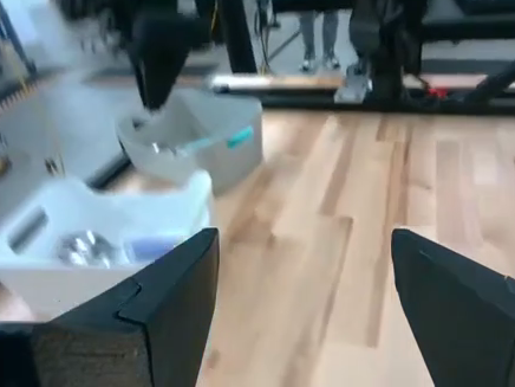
Q: Check whether the pale grey plastic bin seen at [227, 144] measures more than 32 cm from side to side. Answer yes or no.
A: No.
Q: Compute the depth of the pale grey plastic bin seen at [227, 144] in camera coordinates.
A: 49.0 cm.
